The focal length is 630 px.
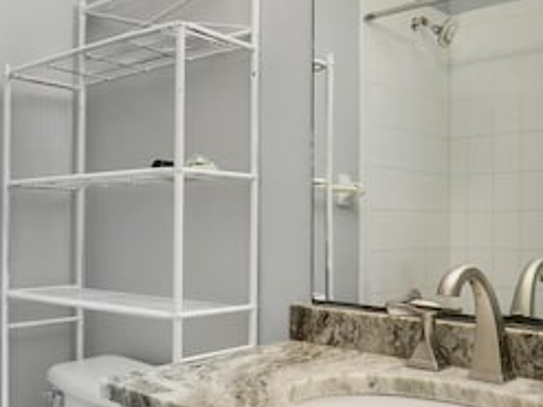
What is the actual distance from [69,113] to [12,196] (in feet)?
1.03

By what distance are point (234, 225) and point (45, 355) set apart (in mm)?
694

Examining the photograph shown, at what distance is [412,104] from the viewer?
128 centimetres

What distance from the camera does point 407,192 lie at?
128cm

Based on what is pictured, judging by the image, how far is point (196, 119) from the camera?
152 centimetres

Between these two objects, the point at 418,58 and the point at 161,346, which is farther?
the point at 161,346

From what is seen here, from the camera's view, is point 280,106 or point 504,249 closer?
point 504,249

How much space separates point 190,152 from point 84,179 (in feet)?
0.95

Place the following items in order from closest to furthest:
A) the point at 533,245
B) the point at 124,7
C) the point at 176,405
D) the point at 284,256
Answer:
the point at 176,405 < the point at 533,245 < the point at 284,256 < the point at 124,7

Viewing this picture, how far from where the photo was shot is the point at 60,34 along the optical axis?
1.72m

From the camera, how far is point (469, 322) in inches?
46.7

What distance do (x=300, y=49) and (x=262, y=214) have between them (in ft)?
1.19

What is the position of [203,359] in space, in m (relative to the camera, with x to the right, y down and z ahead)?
(-0.13, 0.29, 1.15)

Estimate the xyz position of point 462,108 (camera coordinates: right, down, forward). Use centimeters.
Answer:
(32, -16, 121)

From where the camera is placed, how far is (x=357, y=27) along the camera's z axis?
1.35 meters

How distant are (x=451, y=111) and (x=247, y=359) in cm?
57

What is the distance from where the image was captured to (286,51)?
1.42 metres

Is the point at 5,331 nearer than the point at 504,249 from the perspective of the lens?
No

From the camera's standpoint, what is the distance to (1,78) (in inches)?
61.8

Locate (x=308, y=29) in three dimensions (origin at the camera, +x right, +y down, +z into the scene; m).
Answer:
(0.06, -0.37, 1.39)

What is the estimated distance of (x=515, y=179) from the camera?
117 cm

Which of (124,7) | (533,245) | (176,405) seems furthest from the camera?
(124,7)

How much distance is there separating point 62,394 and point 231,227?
21.8 inches
